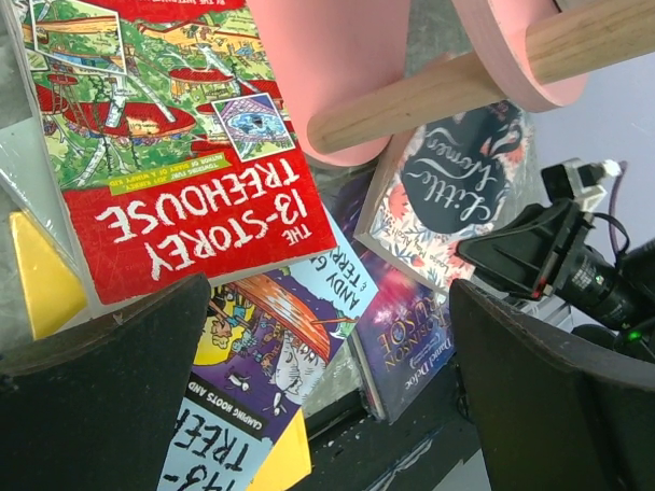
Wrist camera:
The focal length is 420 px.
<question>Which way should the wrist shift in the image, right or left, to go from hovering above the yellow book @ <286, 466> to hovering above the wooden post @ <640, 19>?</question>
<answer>Right.</answer>
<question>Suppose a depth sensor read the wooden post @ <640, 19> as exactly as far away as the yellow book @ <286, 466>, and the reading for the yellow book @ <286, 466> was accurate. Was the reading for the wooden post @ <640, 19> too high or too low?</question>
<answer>Too high.</answer>
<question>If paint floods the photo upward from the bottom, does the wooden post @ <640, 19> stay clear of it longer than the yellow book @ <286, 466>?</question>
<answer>Yes.</answer>
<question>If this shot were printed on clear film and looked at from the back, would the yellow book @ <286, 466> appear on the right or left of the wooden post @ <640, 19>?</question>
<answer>Right.</answer>
